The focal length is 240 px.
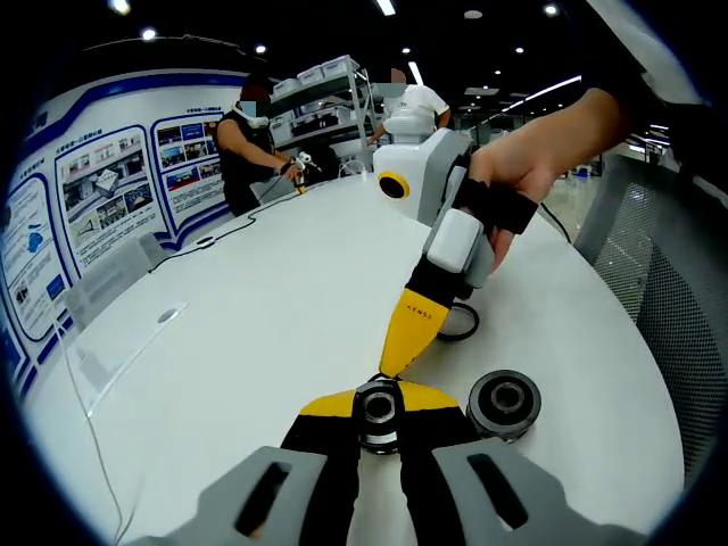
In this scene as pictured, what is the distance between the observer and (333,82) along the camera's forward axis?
1.72 meters

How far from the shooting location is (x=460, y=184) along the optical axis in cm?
13.4

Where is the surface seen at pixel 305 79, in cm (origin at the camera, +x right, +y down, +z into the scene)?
(-68.3, -204.6, 176.6)

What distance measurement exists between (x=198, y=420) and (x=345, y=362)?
13.3 cm

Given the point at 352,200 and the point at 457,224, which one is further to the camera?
the point at 352,200

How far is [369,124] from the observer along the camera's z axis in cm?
242.2

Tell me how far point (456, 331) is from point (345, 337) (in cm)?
9.0

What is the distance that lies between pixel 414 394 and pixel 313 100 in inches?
117.72

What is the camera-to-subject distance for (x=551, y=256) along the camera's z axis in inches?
9.45

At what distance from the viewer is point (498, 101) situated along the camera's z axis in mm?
4643

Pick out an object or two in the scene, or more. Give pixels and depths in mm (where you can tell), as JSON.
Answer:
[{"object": "person", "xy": [246, 149], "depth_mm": 926}, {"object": "ring", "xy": [462, 336]}, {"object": "wheel", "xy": [379, 411], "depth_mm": 110}]

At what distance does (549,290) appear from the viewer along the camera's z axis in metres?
0.19

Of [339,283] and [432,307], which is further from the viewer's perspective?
[339,283]

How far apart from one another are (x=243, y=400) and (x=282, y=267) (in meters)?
0.23

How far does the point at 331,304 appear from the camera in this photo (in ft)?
0.79

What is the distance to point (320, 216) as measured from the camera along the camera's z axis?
23.30 inches

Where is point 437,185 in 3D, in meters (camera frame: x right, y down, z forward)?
(0.043, -0.061, 0.146)

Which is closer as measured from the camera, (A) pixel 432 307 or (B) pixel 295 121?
(A) pixel 432 307
